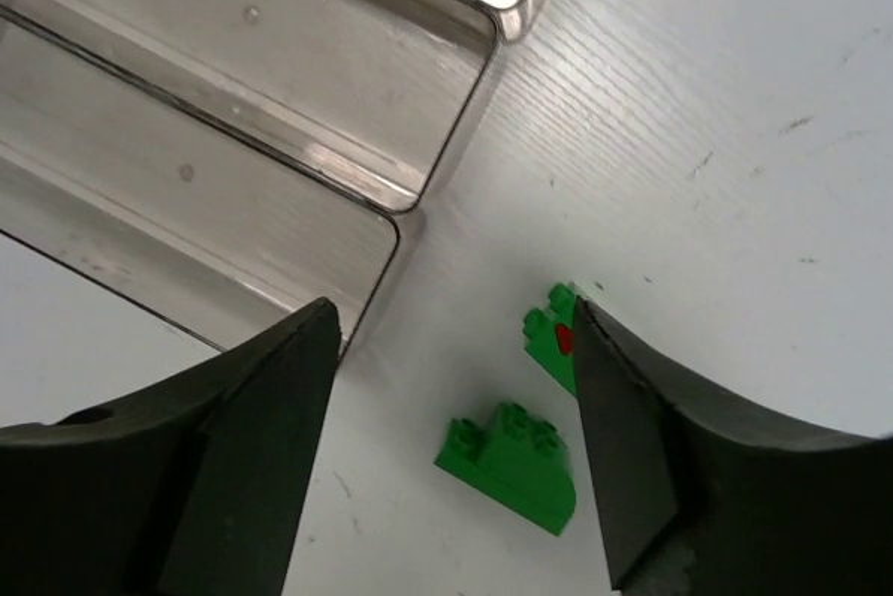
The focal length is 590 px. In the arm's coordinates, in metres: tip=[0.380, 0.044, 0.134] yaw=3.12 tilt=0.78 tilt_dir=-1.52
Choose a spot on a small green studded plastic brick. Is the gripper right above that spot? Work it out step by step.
Small green studded plastic brick: at (513, 461)
Where the gripper would land: (484, 253)
Gap right in the image ≈ 0.015 m
Gap up in the image ≈ -0.087 m
Image right, in the arm's axes = (cos(yaw), sin(yaw)) = (cos(3.12), sin(3.12)) = (-1.000, 0.022)
Image up, in the arm's axes = (-sin(yaw), cos(yaw)) = (-0.022, -1.000)
Move = gap right * image right + gap up * image up = 0.015 * (-1.000, 0.022) + (-0.087) * (-0.022, -1.000) = (-0.013, 0.087) m
New position = tip + move = (0.380, 0.044) + (-0.013, 0.087) = (0.367, 0.131) m
Distance to move = sqrt((-0.013)^2 + 0.087^2) = 0.088 m
Lined up (within 0.02 m)? 0.088 >= 0.02, so no
